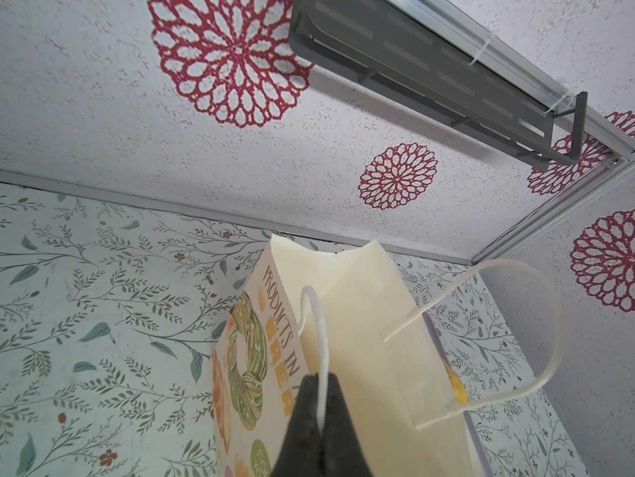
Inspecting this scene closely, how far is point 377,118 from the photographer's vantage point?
18.27 inches

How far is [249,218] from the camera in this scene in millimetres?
558

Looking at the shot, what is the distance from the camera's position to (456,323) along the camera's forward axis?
63.6cm

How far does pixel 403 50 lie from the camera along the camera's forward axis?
328 mm

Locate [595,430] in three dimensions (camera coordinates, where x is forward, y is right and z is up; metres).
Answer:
(0.588, 0.616, -0.396)

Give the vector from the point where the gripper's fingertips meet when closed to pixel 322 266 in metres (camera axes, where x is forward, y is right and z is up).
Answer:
(0.149, 0.004, 0.027)

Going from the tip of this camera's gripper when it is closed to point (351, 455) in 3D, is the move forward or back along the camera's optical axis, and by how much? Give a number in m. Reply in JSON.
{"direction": "back", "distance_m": 0.033}

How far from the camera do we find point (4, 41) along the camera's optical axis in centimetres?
31.7

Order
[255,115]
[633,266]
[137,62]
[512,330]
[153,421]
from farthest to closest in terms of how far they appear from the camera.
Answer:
1. [512,330]
2. [633,266]
3. [255,115]
4. [137,62]
5. [153,421]

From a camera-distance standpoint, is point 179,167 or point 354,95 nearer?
point 354,95

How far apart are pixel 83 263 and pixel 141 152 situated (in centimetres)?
18.2

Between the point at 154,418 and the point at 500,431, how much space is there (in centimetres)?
59.5

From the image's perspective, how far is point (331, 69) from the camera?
0.293 metres

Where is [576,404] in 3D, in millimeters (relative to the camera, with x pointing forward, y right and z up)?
(623, 609, -363)

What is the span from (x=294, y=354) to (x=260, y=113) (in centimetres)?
37.6

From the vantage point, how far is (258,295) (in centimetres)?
22.0

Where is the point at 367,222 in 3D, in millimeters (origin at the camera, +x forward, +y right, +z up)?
(670, 123, 38)

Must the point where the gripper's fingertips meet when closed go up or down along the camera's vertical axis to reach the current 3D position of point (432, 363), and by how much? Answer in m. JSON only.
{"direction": "down", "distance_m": 0.040}

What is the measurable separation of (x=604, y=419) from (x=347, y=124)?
31.70 inches

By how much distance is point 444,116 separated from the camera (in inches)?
13.95

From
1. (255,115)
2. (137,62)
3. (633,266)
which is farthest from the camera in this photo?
(633,266)

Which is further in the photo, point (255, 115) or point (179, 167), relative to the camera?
point (179, 167)

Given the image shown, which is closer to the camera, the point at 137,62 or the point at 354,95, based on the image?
the point at 137,62

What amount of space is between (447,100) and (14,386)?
576 mm

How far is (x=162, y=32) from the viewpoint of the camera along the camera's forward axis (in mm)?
333

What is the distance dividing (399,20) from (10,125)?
0.555 meters

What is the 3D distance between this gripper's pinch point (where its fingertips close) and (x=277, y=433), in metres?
0.114
